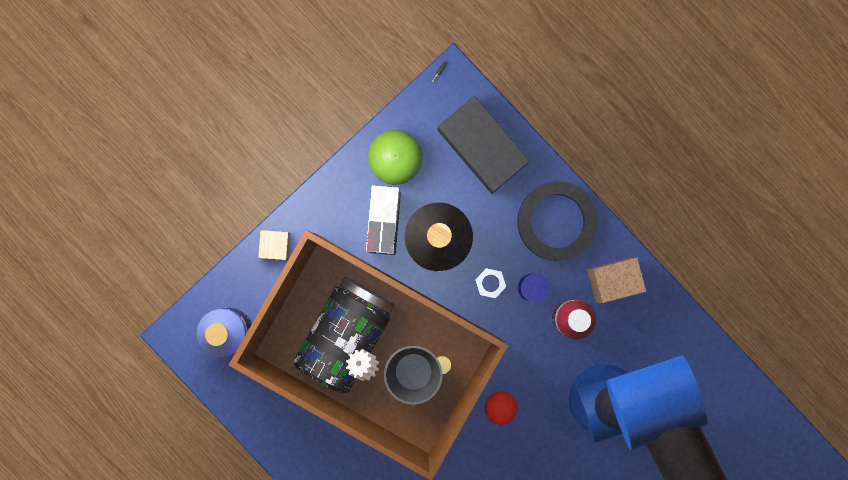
Measure the cup at <413, 375> to the bottle at <222, 331>, straight line.

0.30 m

How far is the bottle at <222, 331> from me, looking through this camera?

2.12 m

I need to know if the cup at <413, 375> is closer than 3.7 m to the camera. Yes or no?

Yes

For this image, determine the depth of the box at <383, 220>.

2.11 m

Which has the lower depth value, pixel <488, 306> or pixel <499, 68>?

Pixel <488, 306>

Measured from the camera, is pixel <367, 369> farther than pixel <227, 471>? Yes or no?

No

The cube at <274, 245> to the box at <383, 220>, how far?

0.20 m

Of the two, pixel <788, 57> and the cube at <274, 245>, which is closest to the camera?

The cube at <274, 245>

